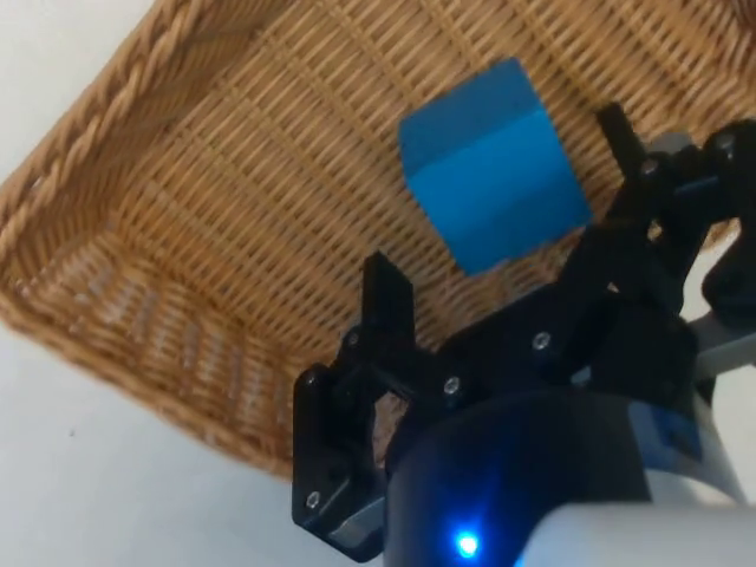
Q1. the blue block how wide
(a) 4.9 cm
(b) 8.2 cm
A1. (a) 4.9 cm

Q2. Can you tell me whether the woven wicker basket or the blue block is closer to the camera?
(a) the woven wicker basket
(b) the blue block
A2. (b) the blue block

